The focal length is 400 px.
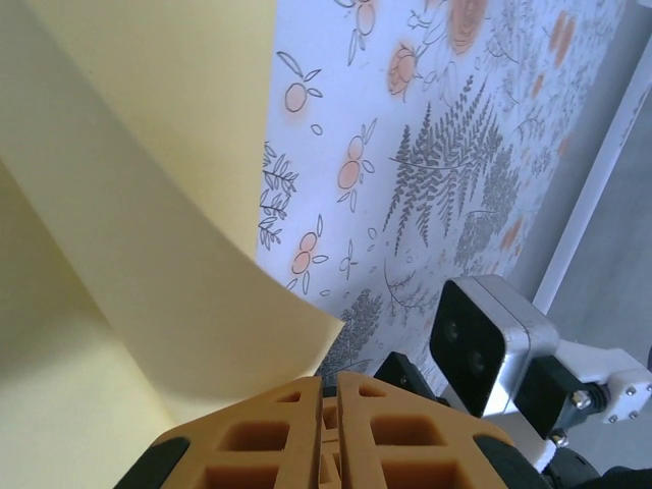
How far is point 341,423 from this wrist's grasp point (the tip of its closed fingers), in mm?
27

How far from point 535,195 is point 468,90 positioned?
347 mm

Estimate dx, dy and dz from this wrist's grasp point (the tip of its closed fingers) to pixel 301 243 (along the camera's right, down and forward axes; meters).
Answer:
(-0.009, -0.035, 0.048)

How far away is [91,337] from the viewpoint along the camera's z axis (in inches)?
3.58

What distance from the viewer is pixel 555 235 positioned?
657mm

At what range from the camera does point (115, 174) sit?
0.07 meters

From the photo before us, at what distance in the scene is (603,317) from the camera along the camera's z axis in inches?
25.18

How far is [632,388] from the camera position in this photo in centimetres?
12.7

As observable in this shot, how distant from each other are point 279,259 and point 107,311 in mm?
60

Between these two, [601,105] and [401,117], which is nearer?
[401,117]

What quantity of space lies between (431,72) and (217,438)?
0.16 meters

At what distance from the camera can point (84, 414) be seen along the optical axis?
3.82 inches

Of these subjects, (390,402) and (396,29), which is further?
(396,29)

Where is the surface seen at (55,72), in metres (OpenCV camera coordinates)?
(-0.043, -0.028, 0.064)

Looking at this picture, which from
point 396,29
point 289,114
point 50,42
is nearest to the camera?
point 50,42

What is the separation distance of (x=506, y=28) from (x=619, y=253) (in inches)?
22.07

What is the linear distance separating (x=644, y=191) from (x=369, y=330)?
605 mm

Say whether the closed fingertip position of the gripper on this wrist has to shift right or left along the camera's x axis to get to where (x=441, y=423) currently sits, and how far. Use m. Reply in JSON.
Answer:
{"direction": "right", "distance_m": 0.018}

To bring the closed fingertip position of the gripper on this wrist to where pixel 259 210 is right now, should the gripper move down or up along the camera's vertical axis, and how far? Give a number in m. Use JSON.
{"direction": "up", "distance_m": 0.045}

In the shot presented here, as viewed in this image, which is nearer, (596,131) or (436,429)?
(436,429)

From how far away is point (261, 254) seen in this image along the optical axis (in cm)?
12.7

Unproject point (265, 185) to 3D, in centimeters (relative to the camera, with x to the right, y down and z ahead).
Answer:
(-1.6, -1.7, 11.7)

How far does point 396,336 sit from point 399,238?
9.0cm

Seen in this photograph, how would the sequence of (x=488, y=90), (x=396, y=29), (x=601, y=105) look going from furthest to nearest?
(x=601, y=105)
(x=488, y=90)
(x=396, y=29)

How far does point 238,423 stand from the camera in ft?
0.23

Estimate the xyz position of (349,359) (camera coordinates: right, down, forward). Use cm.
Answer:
(1.6, 6.3, 21.9)

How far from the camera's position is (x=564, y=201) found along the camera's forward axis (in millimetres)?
645
